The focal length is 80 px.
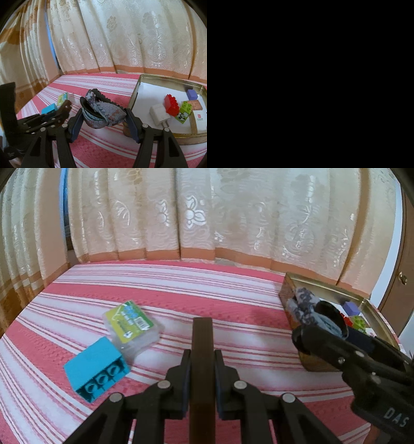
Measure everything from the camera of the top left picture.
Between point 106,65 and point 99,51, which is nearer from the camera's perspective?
point 99,51

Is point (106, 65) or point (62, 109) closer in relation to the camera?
point (62, 109)

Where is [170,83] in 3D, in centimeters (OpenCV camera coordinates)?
(23.1, -1.8, 20.8)

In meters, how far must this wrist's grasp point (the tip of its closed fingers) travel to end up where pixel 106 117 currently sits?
0.035

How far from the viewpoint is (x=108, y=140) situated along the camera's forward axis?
0.144 m

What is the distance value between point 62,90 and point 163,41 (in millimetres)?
546

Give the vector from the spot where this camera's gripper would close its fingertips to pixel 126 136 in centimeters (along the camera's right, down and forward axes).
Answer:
(4.7, 6.4, 1.4)

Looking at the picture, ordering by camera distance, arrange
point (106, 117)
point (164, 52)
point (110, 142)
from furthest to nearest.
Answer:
1. point (164, 52)
2. point (110, 142)
3. point (106, 117)

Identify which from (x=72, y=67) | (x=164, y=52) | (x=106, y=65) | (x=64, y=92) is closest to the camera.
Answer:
(x=164, y=52)

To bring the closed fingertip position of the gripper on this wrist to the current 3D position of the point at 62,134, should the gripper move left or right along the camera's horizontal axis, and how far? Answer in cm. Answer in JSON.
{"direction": "left", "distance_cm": 4.1}

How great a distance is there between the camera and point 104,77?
1.334ft

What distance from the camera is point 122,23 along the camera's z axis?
0.799 feet

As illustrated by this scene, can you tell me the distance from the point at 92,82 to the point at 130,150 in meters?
0.336

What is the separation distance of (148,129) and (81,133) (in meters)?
0.160

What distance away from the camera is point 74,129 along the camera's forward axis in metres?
0.072

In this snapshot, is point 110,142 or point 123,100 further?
point 123,100

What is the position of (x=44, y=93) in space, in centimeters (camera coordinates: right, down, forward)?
(-38.9, 3.0, 41.0)

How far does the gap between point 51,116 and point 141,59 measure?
39.4cm

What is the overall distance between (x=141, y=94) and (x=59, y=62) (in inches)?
26.20

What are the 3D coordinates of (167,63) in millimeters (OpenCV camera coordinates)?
(289, -117, 262)

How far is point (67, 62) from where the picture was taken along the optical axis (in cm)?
52.5

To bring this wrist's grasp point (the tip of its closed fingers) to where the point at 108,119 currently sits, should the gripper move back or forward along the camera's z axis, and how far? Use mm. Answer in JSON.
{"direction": "back", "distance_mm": 35}

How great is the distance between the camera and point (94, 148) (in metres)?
0.131

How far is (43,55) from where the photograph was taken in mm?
433

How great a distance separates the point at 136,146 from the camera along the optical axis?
0.388 ft

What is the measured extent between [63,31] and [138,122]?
595mm

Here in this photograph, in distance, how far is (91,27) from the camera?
29.5 cm
